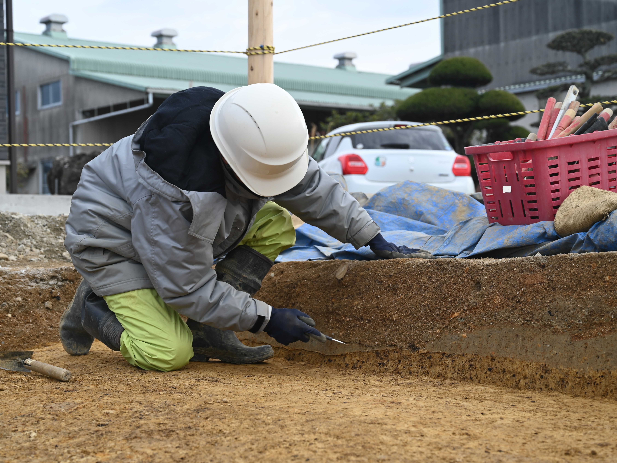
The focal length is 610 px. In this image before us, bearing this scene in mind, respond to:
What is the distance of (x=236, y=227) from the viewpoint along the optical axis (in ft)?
7.78

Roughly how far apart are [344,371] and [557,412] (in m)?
0.95

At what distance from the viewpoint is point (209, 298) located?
7.07 ft

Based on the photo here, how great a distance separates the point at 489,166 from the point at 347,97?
14172mm

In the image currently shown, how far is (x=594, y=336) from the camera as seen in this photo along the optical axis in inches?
77.3

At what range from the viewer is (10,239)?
385 cm

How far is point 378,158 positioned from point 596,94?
7.65m

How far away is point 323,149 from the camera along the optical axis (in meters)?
7.21

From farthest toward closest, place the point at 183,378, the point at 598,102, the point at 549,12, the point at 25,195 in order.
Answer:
the point at 549,12 → the point at 25,195 → the point at 598,102 → the point at 183,378

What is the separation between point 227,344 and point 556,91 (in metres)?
10.8

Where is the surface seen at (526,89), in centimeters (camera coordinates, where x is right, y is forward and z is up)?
(472, 1308, 307)

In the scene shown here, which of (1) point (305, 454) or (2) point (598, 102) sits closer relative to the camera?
(1) point (305, 454)

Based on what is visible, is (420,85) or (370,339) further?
(420,85)

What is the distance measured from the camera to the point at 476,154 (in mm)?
2617

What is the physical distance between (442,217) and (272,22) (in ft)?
4.86

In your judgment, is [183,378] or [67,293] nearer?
[183,378]

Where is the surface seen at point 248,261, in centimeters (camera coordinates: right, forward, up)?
(-25, 257, -13)

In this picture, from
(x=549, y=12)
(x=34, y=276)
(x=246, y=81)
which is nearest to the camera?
(x=34, y=276)

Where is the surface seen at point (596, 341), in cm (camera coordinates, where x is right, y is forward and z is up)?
(93, 196, -35)

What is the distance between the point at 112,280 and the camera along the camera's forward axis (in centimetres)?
233

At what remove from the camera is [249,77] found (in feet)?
11.8

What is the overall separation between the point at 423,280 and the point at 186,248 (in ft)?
3.08

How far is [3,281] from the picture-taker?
3.01 meters
